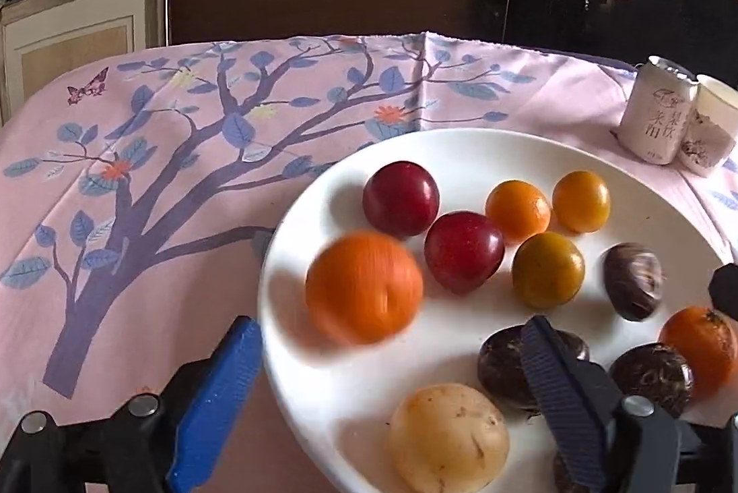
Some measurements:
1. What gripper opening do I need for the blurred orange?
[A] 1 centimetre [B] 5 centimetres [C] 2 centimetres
B
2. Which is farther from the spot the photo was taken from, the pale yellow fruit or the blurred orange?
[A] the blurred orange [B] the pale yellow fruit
A
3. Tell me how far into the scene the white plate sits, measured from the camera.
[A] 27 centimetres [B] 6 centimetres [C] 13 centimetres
C
